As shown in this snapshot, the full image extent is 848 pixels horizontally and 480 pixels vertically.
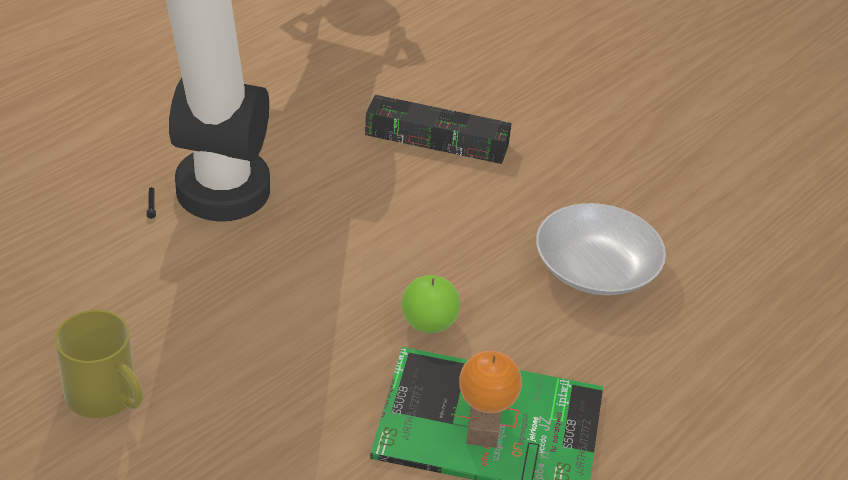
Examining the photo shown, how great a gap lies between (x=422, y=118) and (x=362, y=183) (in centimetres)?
13.5

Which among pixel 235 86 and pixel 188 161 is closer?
pixel 235 86

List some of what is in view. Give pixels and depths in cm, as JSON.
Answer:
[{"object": "box", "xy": [438, 129], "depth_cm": 188.7}, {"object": "book", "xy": [527, 429], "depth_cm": 153.2}]

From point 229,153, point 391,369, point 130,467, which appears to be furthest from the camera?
point 229,153

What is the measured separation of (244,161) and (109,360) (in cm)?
39.1

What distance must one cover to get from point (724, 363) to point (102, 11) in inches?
43.97

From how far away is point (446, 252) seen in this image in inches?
69.15

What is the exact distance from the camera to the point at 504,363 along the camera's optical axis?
1481mm

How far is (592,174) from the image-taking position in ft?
6.221

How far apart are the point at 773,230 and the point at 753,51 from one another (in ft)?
1.431

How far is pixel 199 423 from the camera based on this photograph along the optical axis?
4.983 feet

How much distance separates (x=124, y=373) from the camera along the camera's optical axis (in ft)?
4.802

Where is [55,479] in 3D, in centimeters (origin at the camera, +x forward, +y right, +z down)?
(144.9, -39.7, 25.8)

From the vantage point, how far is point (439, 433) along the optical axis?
151.9 cm

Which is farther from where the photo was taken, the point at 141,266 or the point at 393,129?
the point at 393,129

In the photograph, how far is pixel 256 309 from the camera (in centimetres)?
165.7

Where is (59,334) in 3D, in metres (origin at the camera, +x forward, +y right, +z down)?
(1.486, -0.403, 0.105)

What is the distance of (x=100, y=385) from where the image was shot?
1480 millimetres
